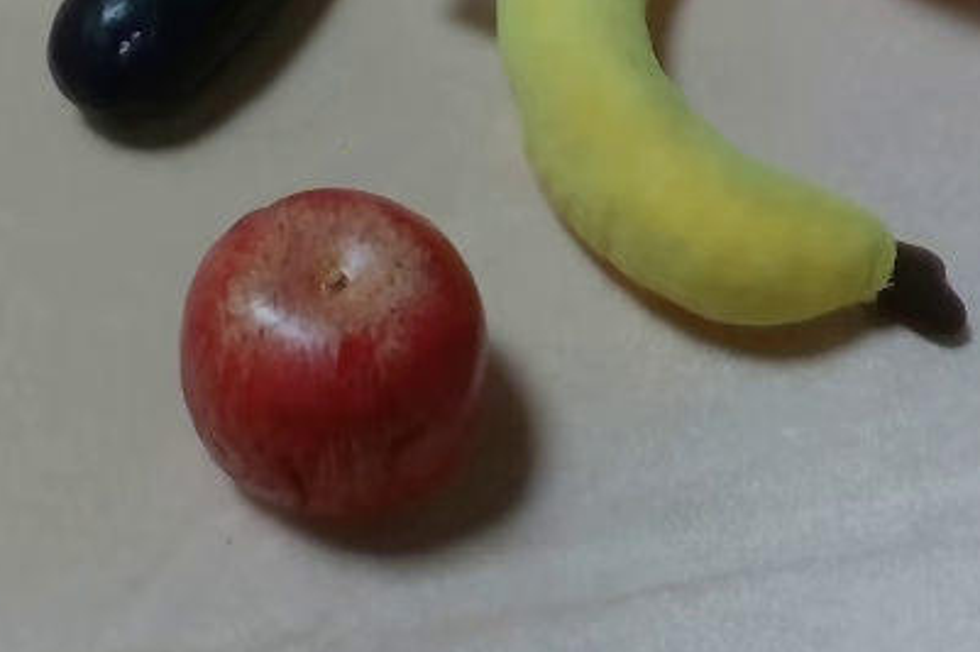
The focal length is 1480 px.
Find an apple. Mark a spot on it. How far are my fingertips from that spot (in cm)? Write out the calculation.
Where the fingertips would meet: at (561, 639), depth ≈ 12.4 cm
Apple: at (331, 313), depth ≈ 32.9 cm
Ahead = object depth - fingertip depth = 32.9 - 12.4 = 20.5 cm
Right of the fingertips ≈ -4.6 cm
Down from the fingertips ≈ -2.2 cm
Straight-line distance = sqrt(ahead^2 + right^2 + down^2) = sqrt(20.5^2 + (-4.6)^2 + (-2.2)^2) = 21.1 cm
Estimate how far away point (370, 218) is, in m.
0.346
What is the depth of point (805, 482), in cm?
38.9
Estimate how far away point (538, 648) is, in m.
0.359
